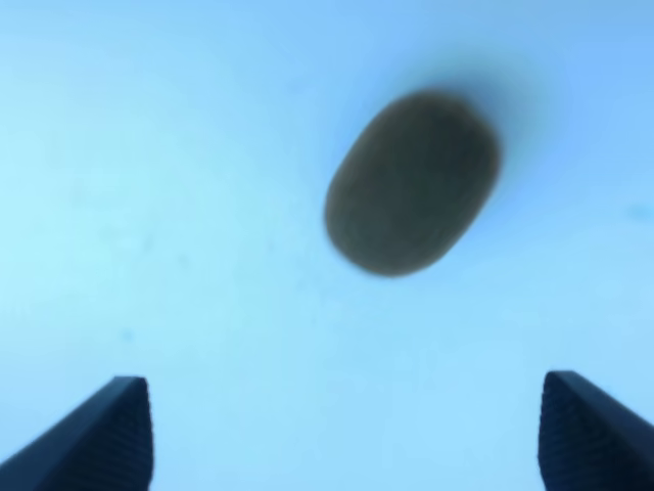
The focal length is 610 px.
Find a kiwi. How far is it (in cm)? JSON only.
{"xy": [415, 182], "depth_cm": 21.8}
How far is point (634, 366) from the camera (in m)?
0.265
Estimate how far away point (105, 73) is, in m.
0.266
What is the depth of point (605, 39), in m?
0.231
